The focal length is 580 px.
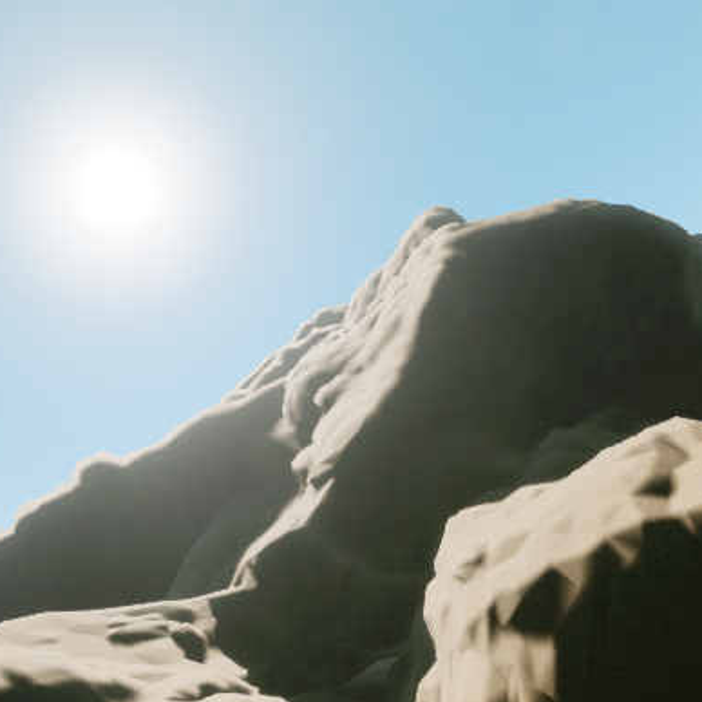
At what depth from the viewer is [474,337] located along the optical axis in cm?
2421

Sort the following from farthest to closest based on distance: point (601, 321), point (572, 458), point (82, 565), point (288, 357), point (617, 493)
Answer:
point (288, 357) → point (82, 565) → point (601, 321) → point (572, 458) → point (617, 493)

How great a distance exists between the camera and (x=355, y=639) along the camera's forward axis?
52.9 feet

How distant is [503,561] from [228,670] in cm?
881

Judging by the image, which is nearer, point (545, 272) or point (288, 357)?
point (545, 272)

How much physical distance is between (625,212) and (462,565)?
22.1m

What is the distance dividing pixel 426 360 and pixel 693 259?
51.6ft

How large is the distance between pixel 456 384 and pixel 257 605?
10668 millimetres

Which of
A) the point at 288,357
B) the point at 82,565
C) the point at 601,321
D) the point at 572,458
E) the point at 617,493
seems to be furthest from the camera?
the point at 288,357

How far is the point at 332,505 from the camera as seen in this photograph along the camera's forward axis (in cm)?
1787

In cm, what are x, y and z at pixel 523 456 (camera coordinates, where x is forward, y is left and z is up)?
(1856, -548, -342)

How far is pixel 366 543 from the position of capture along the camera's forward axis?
651 inches

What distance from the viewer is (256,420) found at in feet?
113

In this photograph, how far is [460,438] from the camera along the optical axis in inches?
730

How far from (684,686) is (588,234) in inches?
879

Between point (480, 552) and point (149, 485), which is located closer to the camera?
point (480, 552)

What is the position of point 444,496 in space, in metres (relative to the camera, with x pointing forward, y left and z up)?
(16.36, -2.60, -4.16)

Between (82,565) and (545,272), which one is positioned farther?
(82,565)

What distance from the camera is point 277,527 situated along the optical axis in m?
20.9

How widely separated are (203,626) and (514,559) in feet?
35.4

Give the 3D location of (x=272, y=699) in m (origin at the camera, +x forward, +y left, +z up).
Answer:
(12.55, 1.75, -7.69)

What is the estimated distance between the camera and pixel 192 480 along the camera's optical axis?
33.5 metres

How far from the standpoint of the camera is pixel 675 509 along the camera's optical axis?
9.12 m
